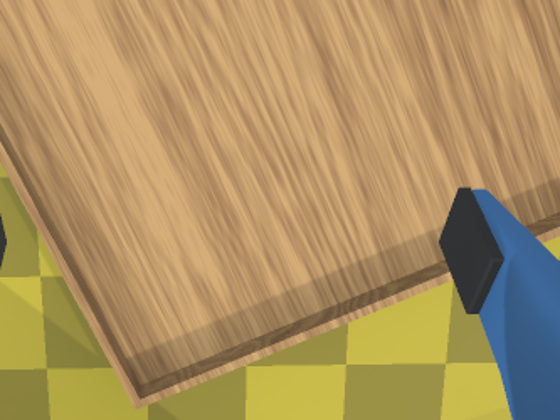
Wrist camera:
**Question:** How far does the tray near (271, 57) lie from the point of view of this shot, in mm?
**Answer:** 276 mm.

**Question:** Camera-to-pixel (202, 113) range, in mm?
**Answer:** 279 mm.

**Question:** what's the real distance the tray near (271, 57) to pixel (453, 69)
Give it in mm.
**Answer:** 73 mm.

